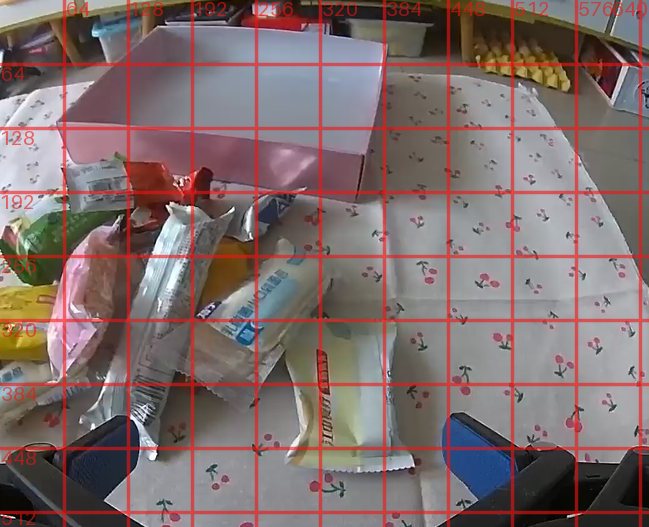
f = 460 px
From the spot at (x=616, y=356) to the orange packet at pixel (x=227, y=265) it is 25 cm.
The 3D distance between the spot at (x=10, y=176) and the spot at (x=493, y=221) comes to 42 cm.
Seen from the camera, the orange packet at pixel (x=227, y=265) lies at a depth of 27 cm.
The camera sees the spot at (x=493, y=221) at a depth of 34 cm.
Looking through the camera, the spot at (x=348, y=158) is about 31 cm away.
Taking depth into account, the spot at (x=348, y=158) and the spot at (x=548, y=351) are 18 cm apart.
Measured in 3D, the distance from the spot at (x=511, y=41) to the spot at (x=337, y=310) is 130 cm.
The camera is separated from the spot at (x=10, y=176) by 35 cm.
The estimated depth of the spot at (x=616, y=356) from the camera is 26 cm.
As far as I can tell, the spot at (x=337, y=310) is 28 cm from the camera.
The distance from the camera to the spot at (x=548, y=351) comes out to 27 cm.
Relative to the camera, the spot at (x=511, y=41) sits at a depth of 122 cm.
